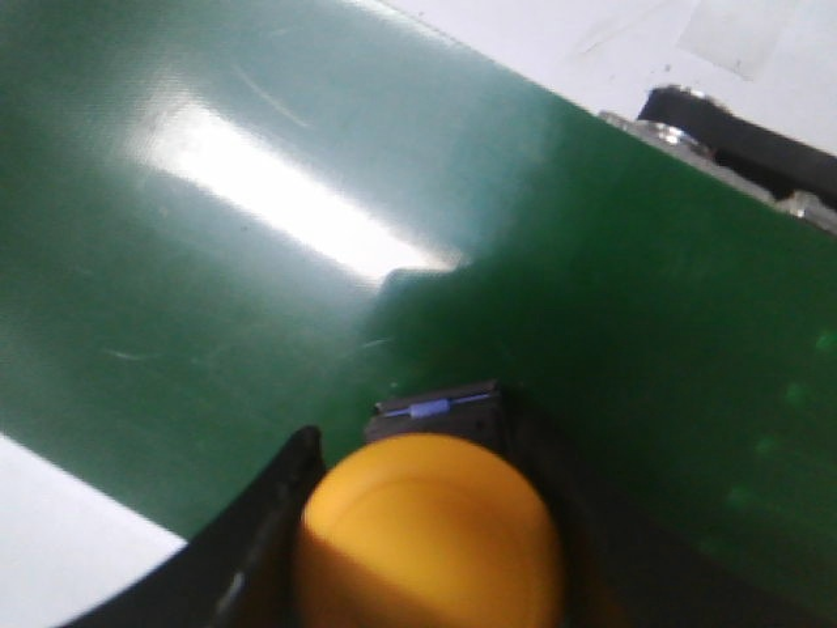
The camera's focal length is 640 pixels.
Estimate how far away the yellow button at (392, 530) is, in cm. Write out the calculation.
Actual span ≈ 3.3 cm
Opposite edges: (301, 530), (556, 530)
Span in pixels = 556 − 301 = 255 px
Distance = focal length × actual span / span in pixels = 640 × 3.3 / 255 = 8.3 cm
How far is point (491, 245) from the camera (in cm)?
16.4
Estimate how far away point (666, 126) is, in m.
0.188
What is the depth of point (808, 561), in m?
0.160
